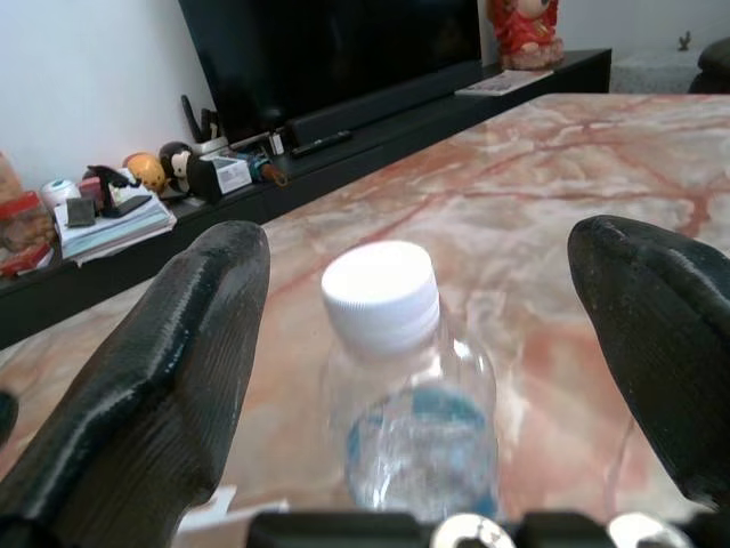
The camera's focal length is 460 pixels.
A gripper closing on the white cap at (379, 290) needs an opening of about 2.8 cm.
Measured in 3D, the distance from the bottle at (408, 381) to the white cap at (379, 290) is 2.7 cm.
